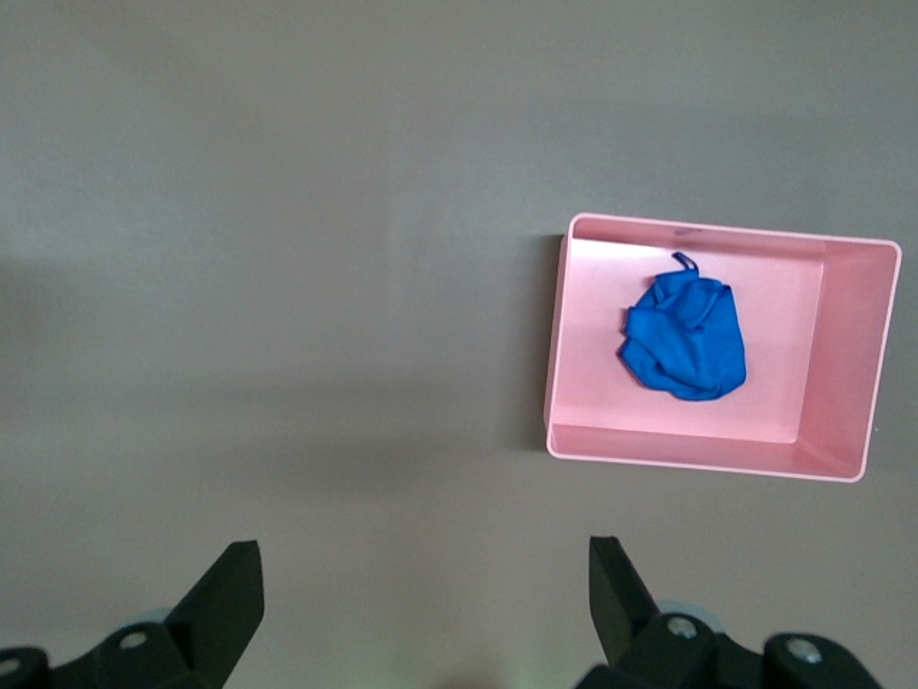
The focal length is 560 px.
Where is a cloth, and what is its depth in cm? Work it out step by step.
Pixel: (683, 350)
Opposite edges: (640, 298), (743, 380)
Size in the image = √((743 - 640)² + (380 - 298)²) = 132 px
Actual size ≈ 14.4 cm
Depth = focal length × actual size / size in the image = 560 × 14.4 / 132 = 61.1 cm
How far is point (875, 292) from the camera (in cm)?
55.1
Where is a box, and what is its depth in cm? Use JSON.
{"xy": [814, 293], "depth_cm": 63.1}
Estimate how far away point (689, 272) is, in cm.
62.4
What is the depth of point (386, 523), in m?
0.674
